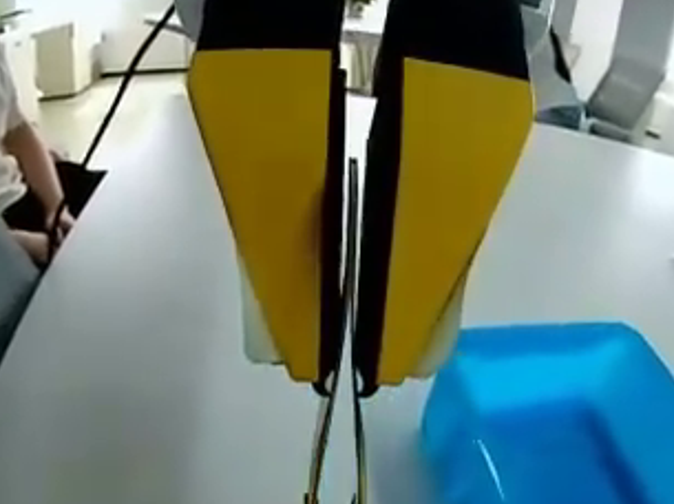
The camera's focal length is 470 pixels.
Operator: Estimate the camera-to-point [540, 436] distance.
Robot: 20.4 centimetres
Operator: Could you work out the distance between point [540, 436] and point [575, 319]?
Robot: 12.1 centimetres
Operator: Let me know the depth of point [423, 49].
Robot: 6.5 centimetres
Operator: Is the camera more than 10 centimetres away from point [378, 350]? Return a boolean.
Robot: false
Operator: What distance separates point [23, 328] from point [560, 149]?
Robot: 72.9 centimetres
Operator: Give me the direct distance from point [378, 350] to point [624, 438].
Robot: 20.9 centimetres
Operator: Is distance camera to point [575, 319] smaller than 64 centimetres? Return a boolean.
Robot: true
